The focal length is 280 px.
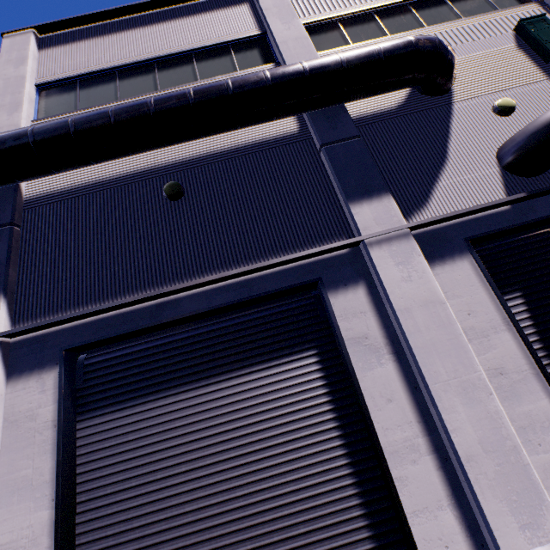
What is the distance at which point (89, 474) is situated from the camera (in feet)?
15.2

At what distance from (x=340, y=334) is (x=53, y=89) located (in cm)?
1056

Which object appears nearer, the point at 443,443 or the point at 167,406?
the point at 443,443

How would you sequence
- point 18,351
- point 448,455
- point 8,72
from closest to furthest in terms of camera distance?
point 448,455 → point 18,351 → point 8,72

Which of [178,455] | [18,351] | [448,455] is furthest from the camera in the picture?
[18,351]

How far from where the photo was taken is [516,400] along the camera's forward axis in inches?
174

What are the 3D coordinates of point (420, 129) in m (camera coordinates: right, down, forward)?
(3.48, -3.48, 6.57)

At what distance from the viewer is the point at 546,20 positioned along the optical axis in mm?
7426

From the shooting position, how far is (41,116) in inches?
303

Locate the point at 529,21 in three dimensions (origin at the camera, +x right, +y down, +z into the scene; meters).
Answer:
(6.91, -6.89, 7.46)

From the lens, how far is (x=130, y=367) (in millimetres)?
5230

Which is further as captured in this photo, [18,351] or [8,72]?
[8,72]

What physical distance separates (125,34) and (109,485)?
471 inches

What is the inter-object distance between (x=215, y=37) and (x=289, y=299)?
845cm

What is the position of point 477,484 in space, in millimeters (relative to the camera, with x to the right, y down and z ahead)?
(2856, 2953, 3881)

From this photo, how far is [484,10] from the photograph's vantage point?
8.27 meters

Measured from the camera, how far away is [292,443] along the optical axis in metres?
4.62

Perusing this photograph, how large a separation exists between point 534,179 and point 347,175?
3.98m

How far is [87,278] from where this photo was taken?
5.64 m

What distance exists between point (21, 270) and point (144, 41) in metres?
7.70

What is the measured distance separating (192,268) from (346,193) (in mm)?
3565

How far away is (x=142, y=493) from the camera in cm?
449

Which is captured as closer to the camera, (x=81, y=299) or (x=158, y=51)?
(x=81, y=299)
